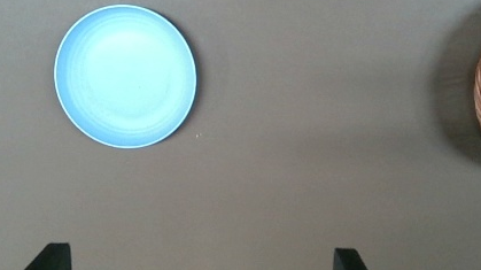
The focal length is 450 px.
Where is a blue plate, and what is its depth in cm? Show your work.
Pixel: (124, 68)
Endpoints: (125, 5), (125, 147)
Size in pixels = 147 - 5 = 142 px
Actual size ≈ 19.8 cm
Depth = focal length · actual size / size in pixels = 450 · 19.8 / 142 = 62.7 cm
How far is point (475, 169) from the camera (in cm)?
63.8
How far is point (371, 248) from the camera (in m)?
0.667
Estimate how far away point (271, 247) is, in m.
0.674
